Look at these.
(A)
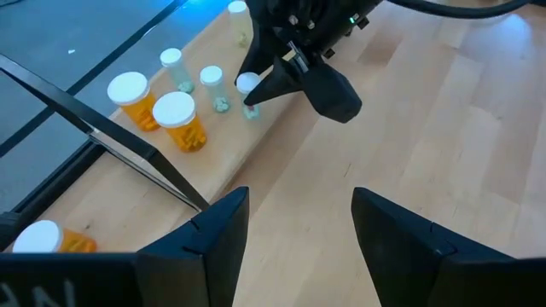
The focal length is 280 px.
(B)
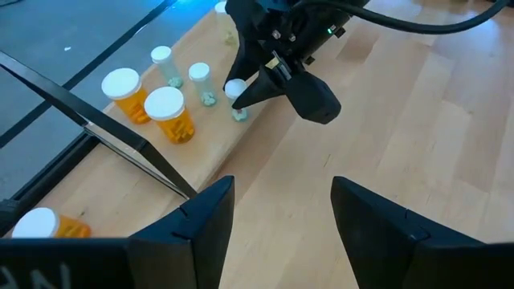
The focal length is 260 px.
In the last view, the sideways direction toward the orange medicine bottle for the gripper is left.
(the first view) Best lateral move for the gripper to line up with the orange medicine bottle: left.
